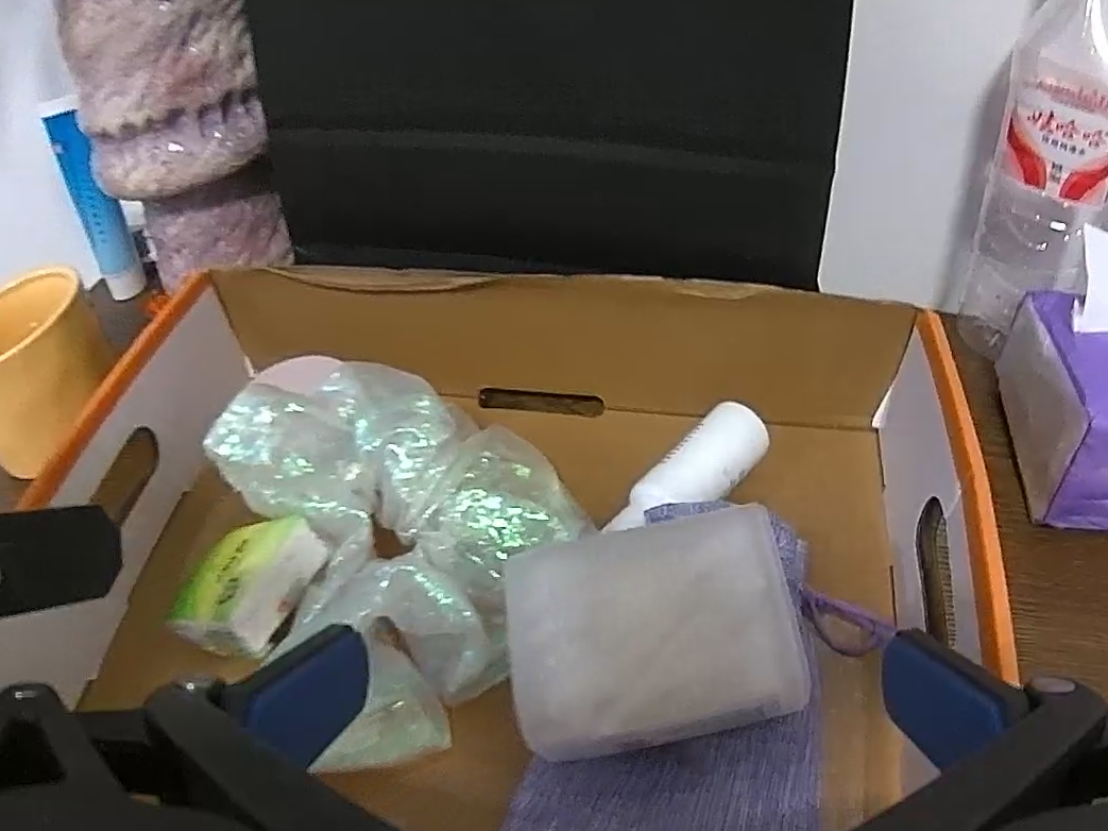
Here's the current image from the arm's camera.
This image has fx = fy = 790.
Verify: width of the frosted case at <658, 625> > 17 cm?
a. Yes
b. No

b.

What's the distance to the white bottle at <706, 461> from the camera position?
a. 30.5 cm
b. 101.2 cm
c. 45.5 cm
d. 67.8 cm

a.

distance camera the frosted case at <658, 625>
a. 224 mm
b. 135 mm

a.

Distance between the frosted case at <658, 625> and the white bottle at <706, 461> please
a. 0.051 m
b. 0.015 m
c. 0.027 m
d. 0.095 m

d.

